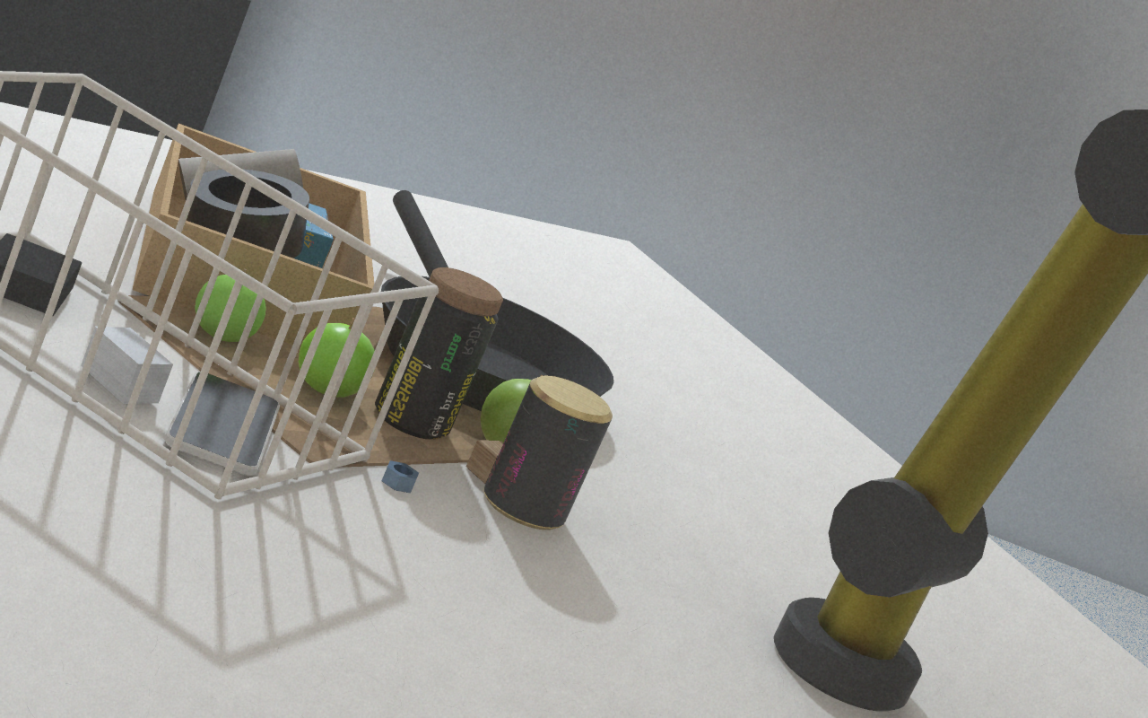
- Give the depth of the point at (x=330, y=199) relative to the camera.
A) 2.17 m B) 1.04 m C) 0.50 m D) 4.54 m
- A)
- Camera-wise, the jar at pixel (x=441, y=354) or the point at (x=591, y=370), which is closer?
A) the point at (x=591, y=370) B) the jar at pixel (x=441, y=354)
- B)
- Which has the larger depth value, the point at (x=793, y=205) or the block at pixel (x=126, y=365)?
A) the block at pixel (x=126, y=365) B) the point at (x=793, y=205)
- B)
- What is the distance between the jar at pixel (x=441, y=354) and the phone at pixel (x=224, y=424), measured point to point?
A) 0.21 m B) 0.11 m
- A)
- How far from the camera would you say the phone at pixel (x=224, y=424) is?
A) 0.51 m B) 0.28 m C) 0.92 m D) 1.67 m
- D)
- Does the nut at pixel (x=400, y=477) lie beyond 2.2 m of the camera?
A) No B) Yes
- A)
- I'm wondering how far the nut at pixel (x=400, y=477) is from the block at pixel (x=126, y=365).
A) 0.23 m B) 0.46 m C) 0.12 m
- A)
- Estimate the distance between the camera and the point at (x=691, y=297).
A) 2.63 m B) 4.09 m
- A)
